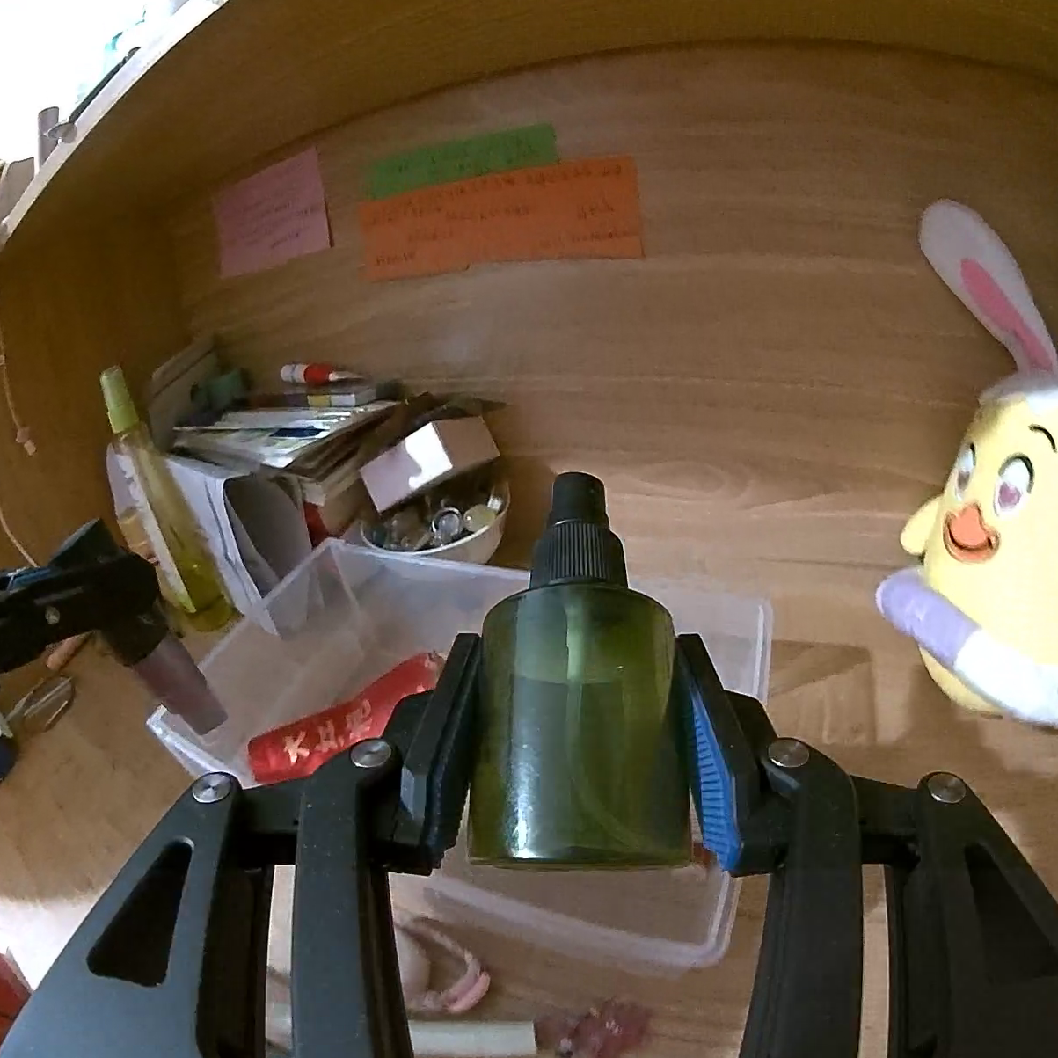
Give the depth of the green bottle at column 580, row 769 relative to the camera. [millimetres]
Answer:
80mm.
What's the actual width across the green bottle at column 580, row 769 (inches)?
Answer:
1.4in.
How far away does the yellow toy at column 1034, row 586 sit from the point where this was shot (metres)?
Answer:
0.172m.
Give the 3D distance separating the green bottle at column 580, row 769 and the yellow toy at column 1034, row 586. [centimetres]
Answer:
22.1cm.
